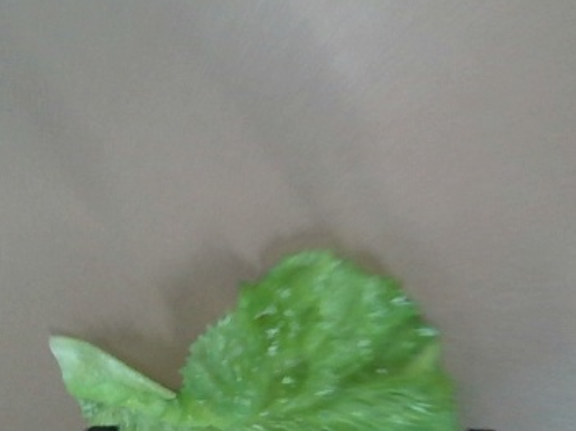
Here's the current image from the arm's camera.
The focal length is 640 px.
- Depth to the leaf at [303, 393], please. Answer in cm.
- 25.9 cm
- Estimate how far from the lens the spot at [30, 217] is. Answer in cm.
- 27.8 cm
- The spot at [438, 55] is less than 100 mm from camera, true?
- no
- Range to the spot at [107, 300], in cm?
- 27.8 cm
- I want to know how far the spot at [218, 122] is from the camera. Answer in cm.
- 26.1 cm
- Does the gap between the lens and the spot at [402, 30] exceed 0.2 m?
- yes
